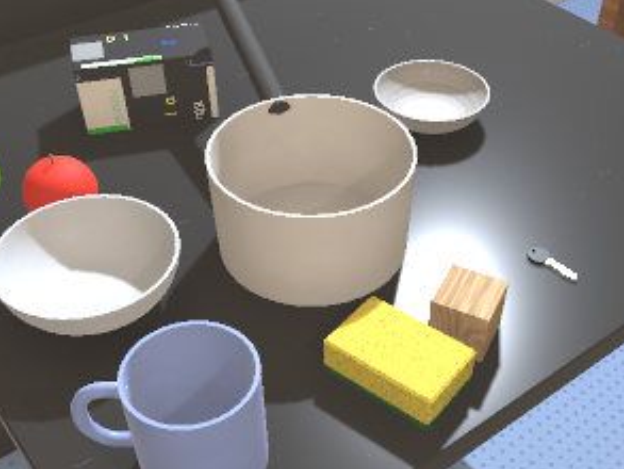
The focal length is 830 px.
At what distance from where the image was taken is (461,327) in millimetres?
615

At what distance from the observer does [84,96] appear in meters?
0.841

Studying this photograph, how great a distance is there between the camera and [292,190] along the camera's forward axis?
78.7 cm

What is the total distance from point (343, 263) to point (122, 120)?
33.7cm

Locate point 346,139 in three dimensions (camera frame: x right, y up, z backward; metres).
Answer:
(0.031, 0.085, -0.760)

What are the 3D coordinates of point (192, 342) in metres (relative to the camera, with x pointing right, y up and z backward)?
(-0.079, -0.072, -0.551)

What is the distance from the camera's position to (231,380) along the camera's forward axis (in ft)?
1.872

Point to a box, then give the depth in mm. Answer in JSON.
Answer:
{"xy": [143, 77], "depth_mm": 843}

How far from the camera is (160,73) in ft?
2.771

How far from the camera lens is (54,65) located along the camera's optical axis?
97.7 centimetres

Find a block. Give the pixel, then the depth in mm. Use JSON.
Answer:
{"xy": [469, 308], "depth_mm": 607}

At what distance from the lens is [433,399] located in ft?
1.838

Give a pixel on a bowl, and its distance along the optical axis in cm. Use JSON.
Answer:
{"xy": [86, 263], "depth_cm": 71.2}

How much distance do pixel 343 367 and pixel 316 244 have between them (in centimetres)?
9.6

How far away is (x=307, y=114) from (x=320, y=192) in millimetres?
77

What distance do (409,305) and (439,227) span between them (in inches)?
4.16

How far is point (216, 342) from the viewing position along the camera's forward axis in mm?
549
